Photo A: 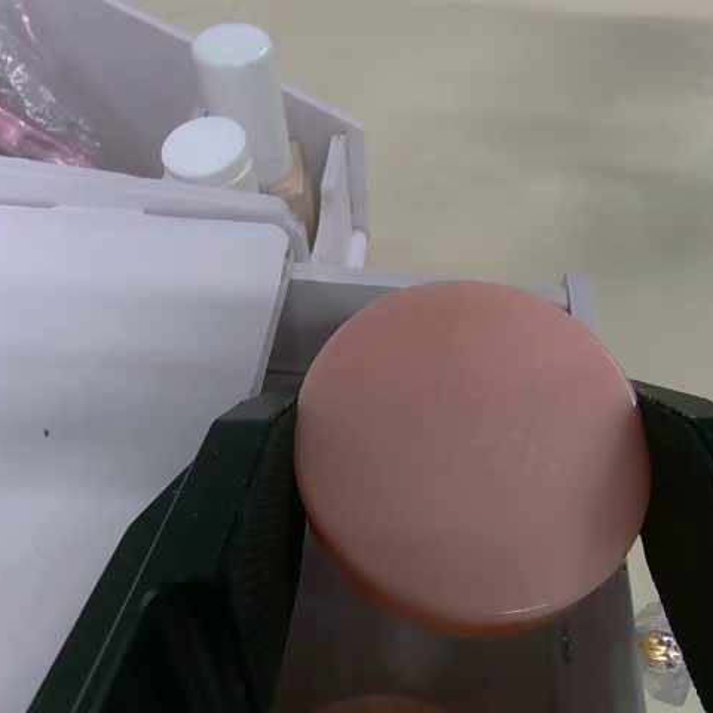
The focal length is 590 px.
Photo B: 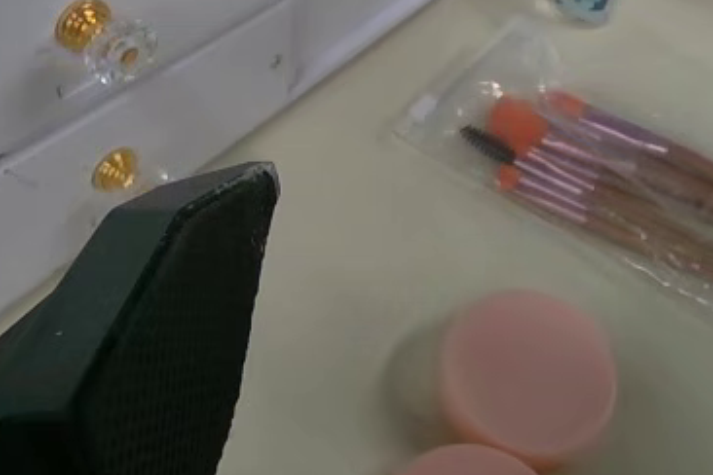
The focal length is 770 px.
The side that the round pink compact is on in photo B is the right.
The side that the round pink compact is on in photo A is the right.
